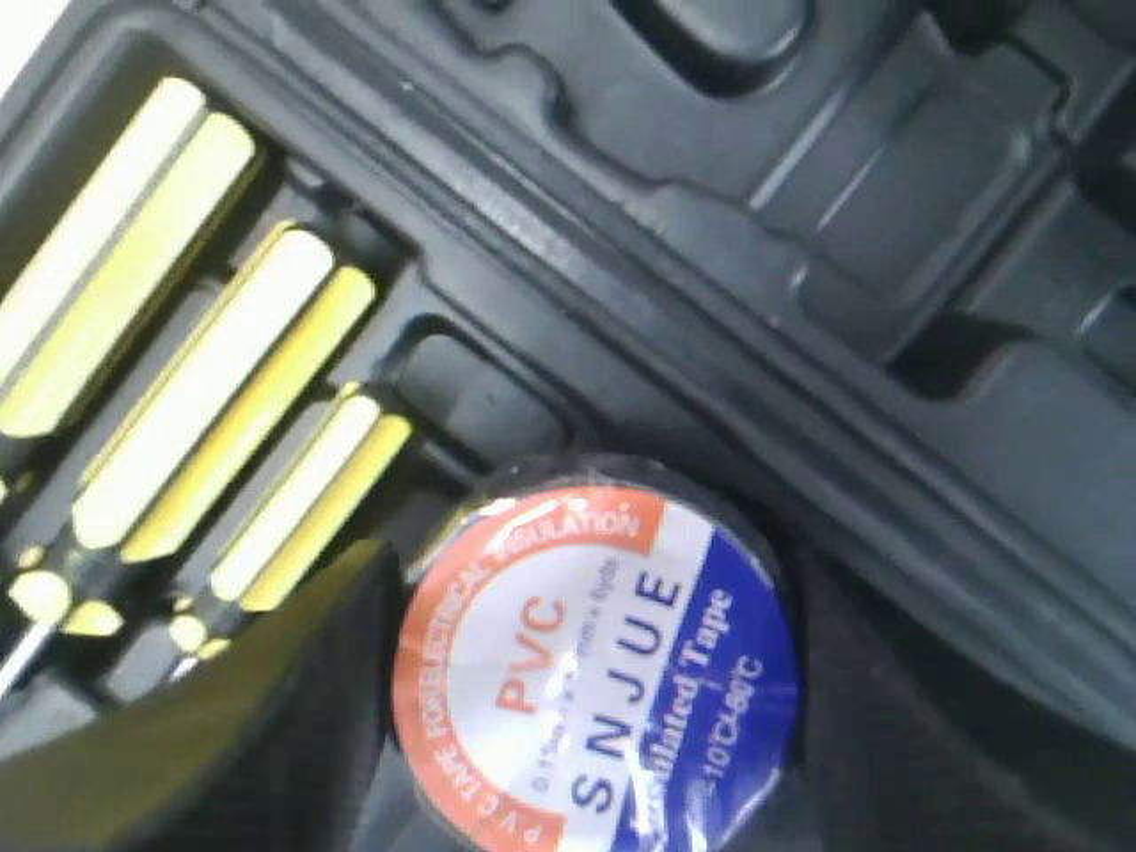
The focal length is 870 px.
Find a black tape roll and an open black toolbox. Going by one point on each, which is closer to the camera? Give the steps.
Black tape roll: pixel (584, 666), depth ≈ 10.5 cm
Open black toolbox: pixel (852, 231), depth ≈ 15.3 cm
Depths: 10.5 < 15.3
Answer: black tape roll
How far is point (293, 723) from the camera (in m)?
0.081
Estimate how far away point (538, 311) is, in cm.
13.4
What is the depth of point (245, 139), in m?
0.137
